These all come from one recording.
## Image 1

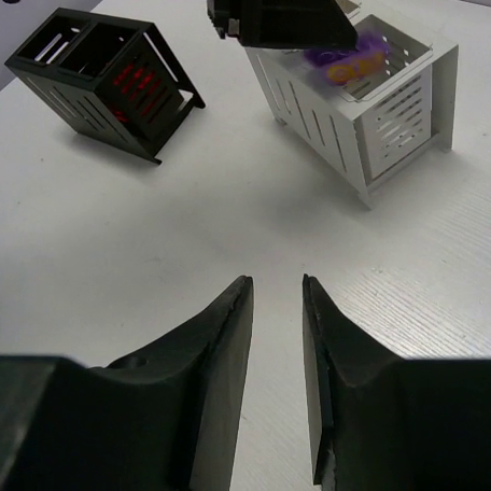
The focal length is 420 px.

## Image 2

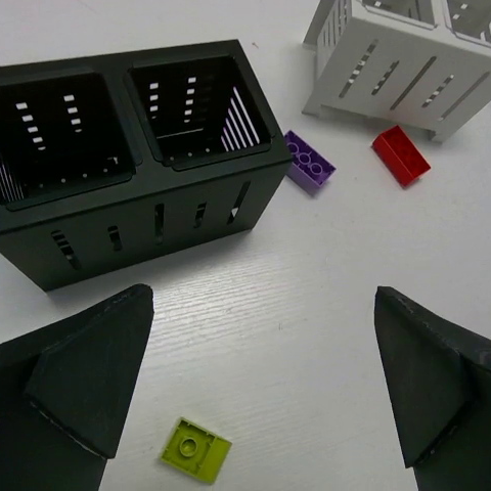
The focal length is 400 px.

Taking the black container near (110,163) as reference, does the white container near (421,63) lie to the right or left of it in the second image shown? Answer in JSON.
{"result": "right"}

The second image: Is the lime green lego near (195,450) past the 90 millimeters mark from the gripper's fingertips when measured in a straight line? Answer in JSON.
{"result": true}

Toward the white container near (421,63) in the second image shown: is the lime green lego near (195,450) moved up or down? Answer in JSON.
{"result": "up"}

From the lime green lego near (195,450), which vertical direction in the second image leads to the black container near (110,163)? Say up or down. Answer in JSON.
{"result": "up"}

